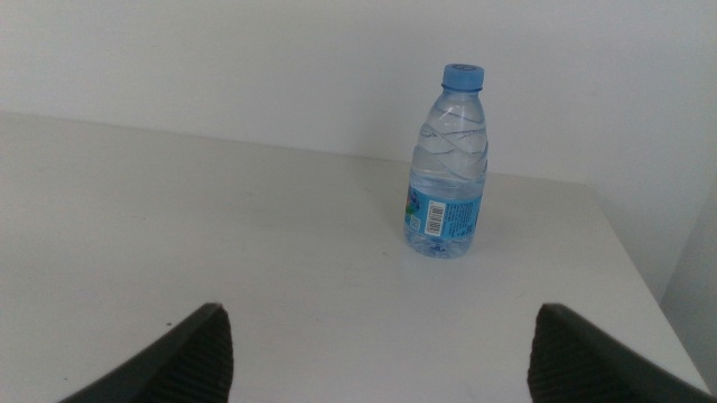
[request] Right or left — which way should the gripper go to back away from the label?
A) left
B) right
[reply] A
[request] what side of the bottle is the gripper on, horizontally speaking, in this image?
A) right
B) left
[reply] B
